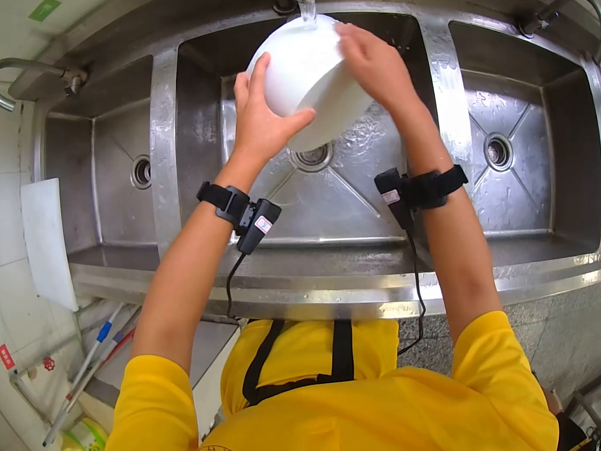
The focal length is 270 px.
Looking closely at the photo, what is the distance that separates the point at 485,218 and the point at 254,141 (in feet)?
2.201

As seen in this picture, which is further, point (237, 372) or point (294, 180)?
point (294, 180)

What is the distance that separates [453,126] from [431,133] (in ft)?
0.729

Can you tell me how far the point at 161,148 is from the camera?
1.547ft

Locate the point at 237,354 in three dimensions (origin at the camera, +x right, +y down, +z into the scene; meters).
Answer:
(-0.124, 0.260, 0.486)

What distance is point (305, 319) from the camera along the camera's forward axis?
1.645ft

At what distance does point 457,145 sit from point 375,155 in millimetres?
273

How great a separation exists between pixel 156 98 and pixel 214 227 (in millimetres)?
386

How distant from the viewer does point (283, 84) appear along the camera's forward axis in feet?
0.928

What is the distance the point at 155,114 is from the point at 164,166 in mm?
117

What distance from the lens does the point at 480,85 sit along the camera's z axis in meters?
0.562

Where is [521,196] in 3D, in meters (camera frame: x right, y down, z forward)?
(0.661, -0.087, 0.596)

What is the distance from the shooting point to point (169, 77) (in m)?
0.447

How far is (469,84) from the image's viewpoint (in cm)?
56.8

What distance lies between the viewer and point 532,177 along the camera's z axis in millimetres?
578

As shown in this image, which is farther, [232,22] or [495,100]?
[495,100]

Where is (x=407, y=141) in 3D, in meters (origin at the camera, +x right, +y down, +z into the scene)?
(0.112, -0.087, 0.256)

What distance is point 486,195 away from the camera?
61.4cm

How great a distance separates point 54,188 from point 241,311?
60.1 cm

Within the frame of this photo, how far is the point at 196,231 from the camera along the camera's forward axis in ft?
0.851

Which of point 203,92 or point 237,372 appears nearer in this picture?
point 237,372
